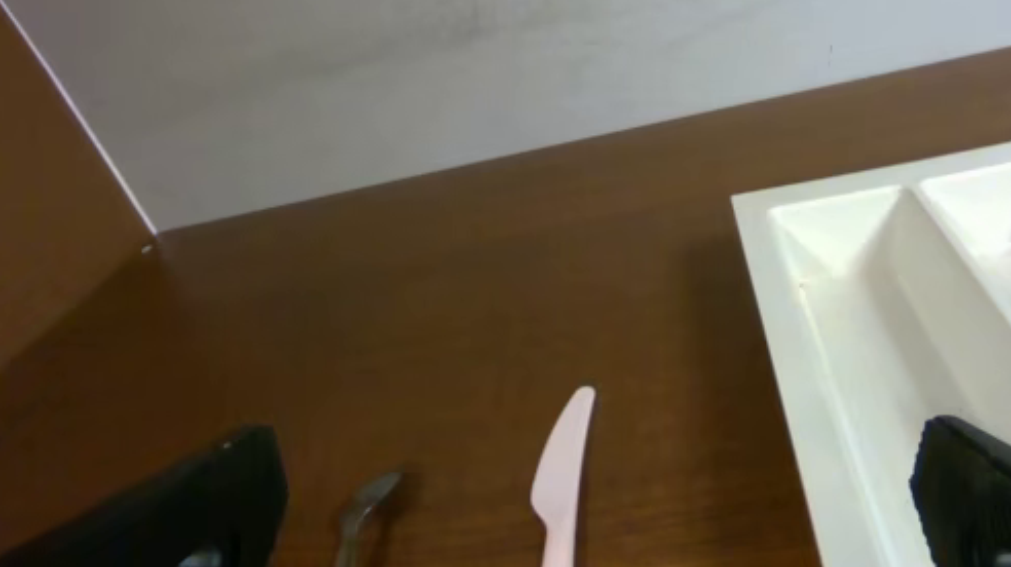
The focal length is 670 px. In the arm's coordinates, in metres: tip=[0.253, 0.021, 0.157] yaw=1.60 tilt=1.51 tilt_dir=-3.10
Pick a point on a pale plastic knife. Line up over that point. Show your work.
Pale plastic knife: pixel (553, 496)
Going straight down, the gripper lands: below the picture
Error right in the picture ≈ -0.061 m
Error up in the picture ≈ 0.126 m
Picture right, in the arm's axes = (cos(yaw), sin(yaw)) = (cos(1.60), sin(1.60)) = (-0.029, 1.000)
Picture up, in the arm's axes = (-sin(yaw), cos(yaw)) = (-1.000, -0.029)
Move = error right * picture right + error up * picture up = -0.061 * (-0.029, 1.000) + 0.126 * (-1.000, -0.029) = (-0.124, -0.065) m
New position = tip + move = (0.253, 0.021) + (-0.124, -0.065) = (0.129, -0.044) m
Length of the move = sqrt((-0.124)^2 + (-0.065)^2) = 0.140 m
Lined up before the move (within 0.02 m)? 0.140 >= 0.02, so no
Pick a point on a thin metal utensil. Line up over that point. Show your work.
Thin metal utensil: pixel (370, 494)
Going straight down, the gripper lands: below the picture
Error right in the picture ≈ -0.150 m
Error up in the picture ≈ 0.138 m
Picture right, in the arm's axes = (cos(yaw), sin(yaw)) = (cos(1.60), sin(1.60)) = (-0.029, 1.000)
Picture up, in the arm's axes = (-sin(yaw), cos(yaw)) = (-1.000, -0.029)
Move = error right * picture right + error up * picture up = -0.150 * (-0.029, 1.000) + 0.138 * (-1.000, -0.029) = (-0.134, -0.154) m
New position = tip + move = (0.253, 0.021) + (-0.134, -0.154) = (0.119, -0.133) m
Length of the move = sqrt((-0.134)^2 + (-0.154)^2) = 0.204 m
Lined up before the move (within 0.02 m)? 0.204 >= 0.02, so no
